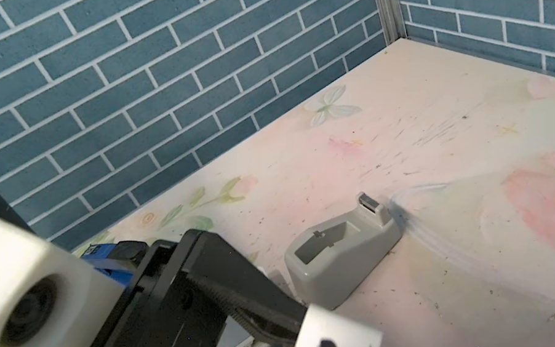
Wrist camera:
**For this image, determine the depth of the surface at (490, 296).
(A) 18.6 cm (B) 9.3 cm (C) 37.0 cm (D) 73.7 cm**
(C)

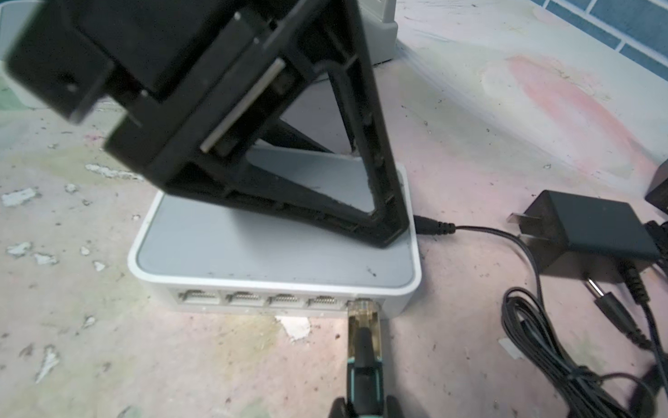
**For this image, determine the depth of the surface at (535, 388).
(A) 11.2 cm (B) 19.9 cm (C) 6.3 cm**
(A)

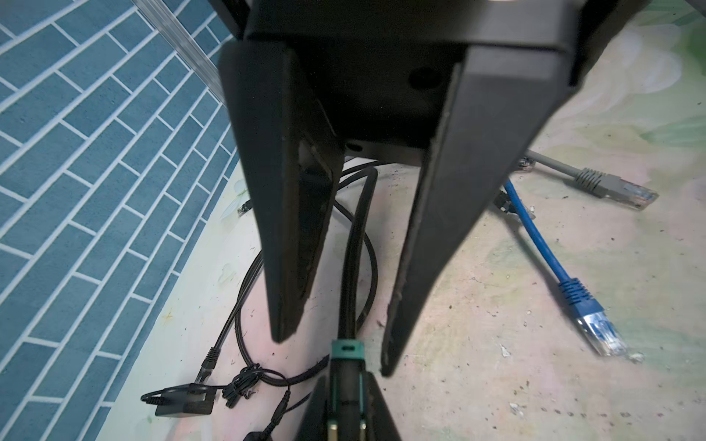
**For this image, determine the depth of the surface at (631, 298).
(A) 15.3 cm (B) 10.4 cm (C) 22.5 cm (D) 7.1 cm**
(A)

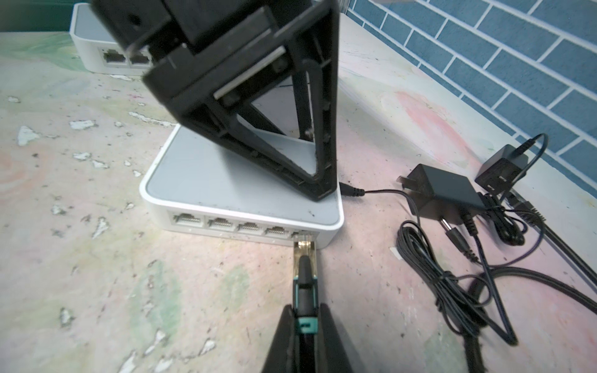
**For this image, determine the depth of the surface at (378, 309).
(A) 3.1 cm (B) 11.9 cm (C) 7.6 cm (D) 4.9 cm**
(B)

